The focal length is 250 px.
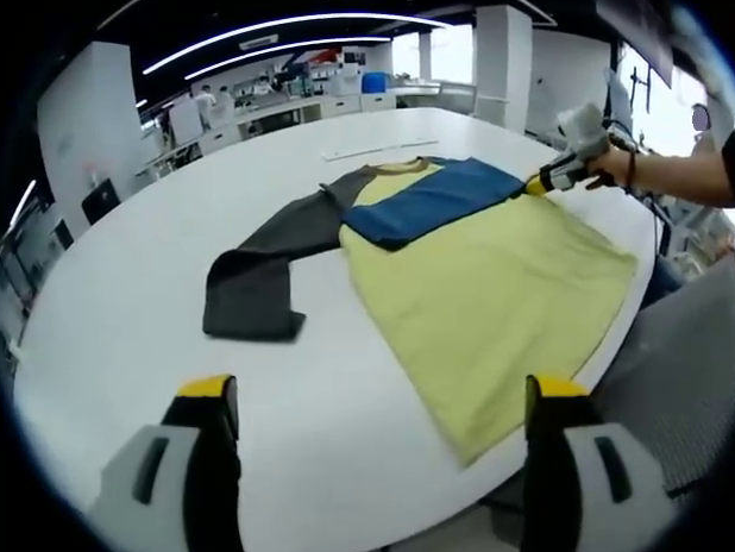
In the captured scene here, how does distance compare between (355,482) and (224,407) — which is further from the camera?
(355,482)

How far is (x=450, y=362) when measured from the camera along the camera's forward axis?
17.7cm

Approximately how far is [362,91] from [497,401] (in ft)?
9.170

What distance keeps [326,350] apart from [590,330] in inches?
9.89

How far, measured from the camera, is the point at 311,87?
4143 mm

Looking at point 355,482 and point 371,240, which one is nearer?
point 355,482

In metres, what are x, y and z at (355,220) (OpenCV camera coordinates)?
(-0.015, -0.067, 0.304)

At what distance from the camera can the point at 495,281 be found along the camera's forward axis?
0.228 meters

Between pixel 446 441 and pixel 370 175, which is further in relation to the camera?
pixel 370 175

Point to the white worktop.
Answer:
(142, 303)

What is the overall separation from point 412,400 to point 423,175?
1.197 feet

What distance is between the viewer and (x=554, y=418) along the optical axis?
61mm

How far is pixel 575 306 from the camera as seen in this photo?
0.193 m

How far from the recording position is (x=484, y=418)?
142 millimetres

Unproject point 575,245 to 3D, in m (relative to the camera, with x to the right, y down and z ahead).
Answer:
(0.280, -0.042, 0.256)

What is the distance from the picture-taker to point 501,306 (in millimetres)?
207

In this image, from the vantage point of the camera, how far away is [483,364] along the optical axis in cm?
17.1

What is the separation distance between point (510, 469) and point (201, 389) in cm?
18.6

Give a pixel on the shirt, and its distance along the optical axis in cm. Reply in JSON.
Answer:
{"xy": [487, 292], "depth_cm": 22.0}

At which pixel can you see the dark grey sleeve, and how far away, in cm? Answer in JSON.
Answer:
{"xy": [267, 262], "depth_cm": 26.7}

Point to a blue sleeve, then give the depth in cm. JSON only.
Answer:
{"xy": [433, 199], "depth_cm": 34.2}
